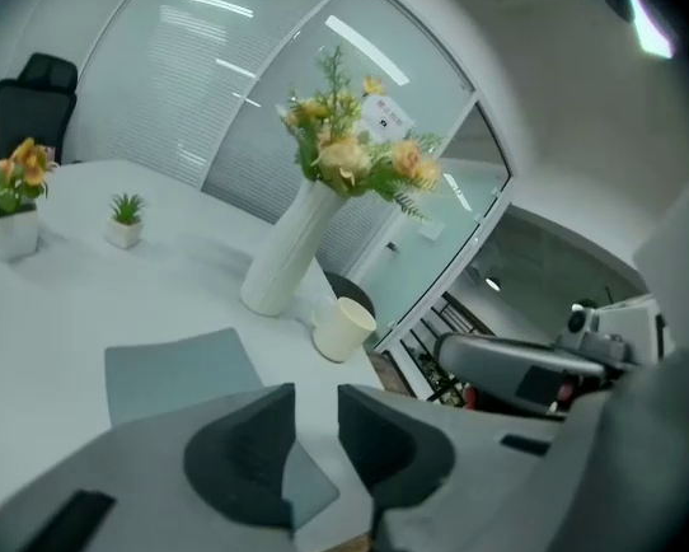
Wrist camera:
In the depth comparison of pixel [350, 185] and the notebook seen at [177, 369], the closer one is the notebook seen at [177, 369].
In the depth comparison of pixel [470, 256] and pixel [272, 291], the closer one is pixel [272, 291].
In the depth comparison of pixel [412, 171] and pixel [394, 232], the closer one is pixel [412, 171].
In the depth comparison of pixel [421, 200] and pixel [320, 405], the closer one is pixel [320, 405].
